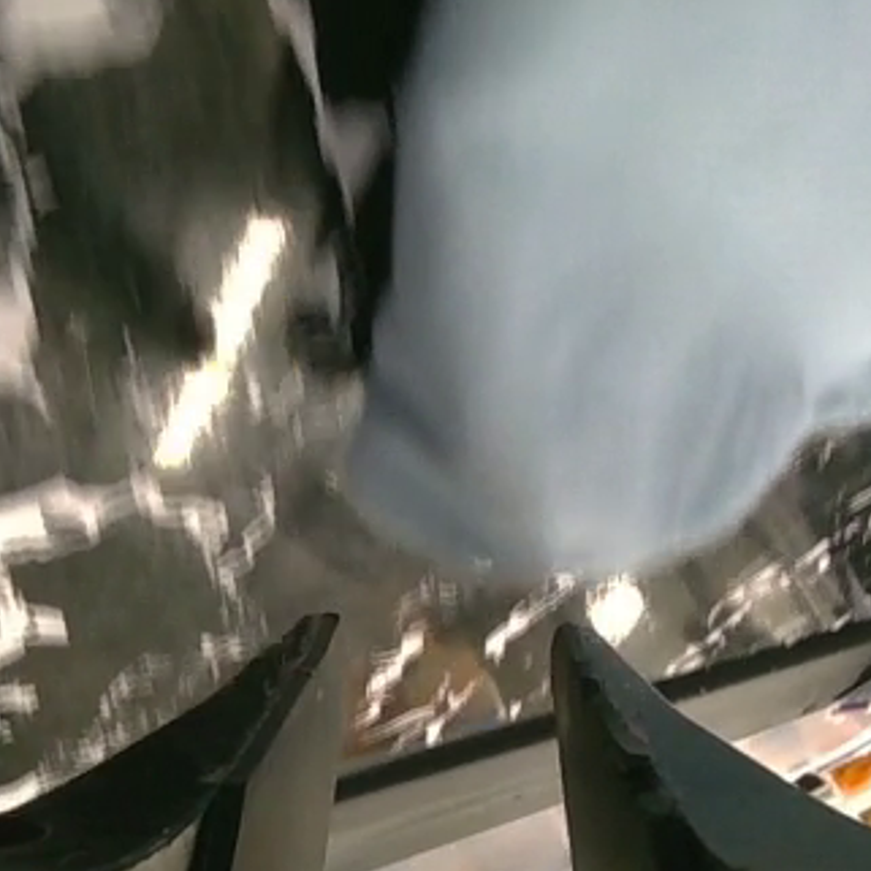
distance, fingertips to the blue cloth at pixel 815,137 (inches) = 3
